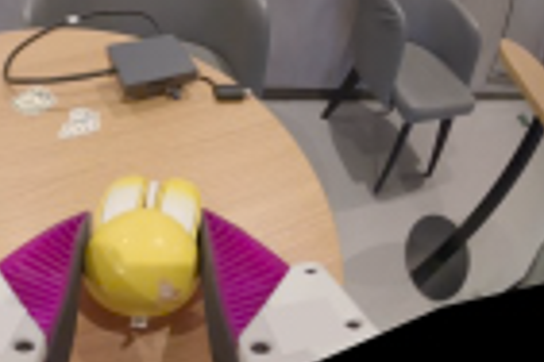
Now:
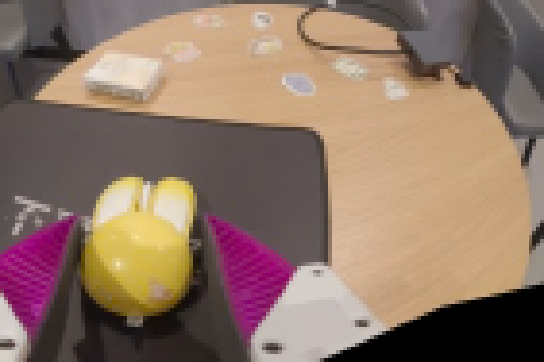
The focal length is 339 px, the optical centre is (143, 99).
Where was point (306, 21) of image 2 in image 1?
[27, 47]
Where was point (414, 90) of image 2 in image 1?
[115, 120]
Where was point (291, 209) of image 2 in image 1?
out of view
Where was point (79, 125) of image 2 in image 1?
out of view
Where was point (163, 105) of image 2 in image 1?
out of view
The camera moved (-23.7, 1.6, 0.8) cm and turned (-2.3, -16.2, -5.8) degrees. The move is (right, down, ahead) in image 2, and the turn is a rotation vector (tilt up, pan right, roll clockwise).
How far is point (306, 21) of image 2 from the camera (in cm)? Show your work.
Same point in image 1: (27, 47)
Lens distortion: too large to triangulate
Depth by eye ≈ 41.1 cm
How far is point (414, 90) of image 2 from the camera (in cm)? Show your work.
Same point in image 1: (115, 120)
Lens distortion: too large to triangulate
Depth by eye ≈ 27.6 cm
